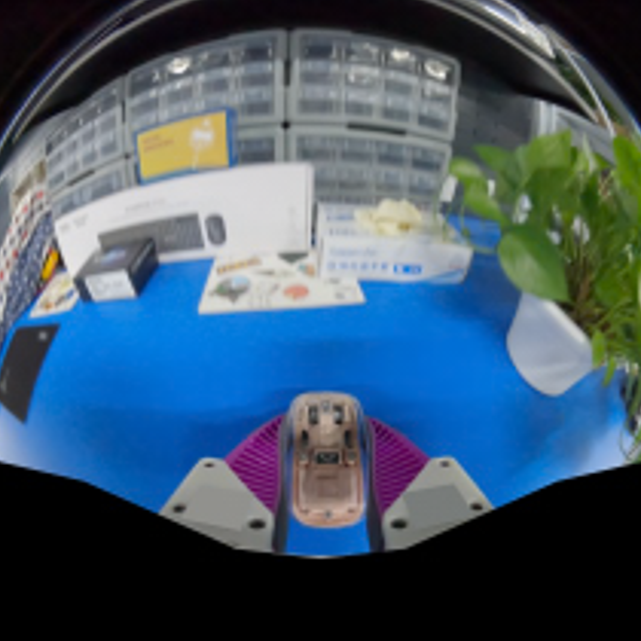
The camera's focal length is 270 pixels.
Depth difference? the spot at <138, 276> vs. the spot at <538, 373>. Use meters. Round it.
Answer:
0.11
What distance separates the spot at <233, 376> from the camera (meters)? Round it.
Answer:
0.25
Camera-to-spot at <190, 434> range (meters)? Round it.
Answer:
0.20
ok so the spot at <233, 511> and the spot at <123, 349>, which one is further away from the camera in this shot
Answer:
spot at <123, 349>
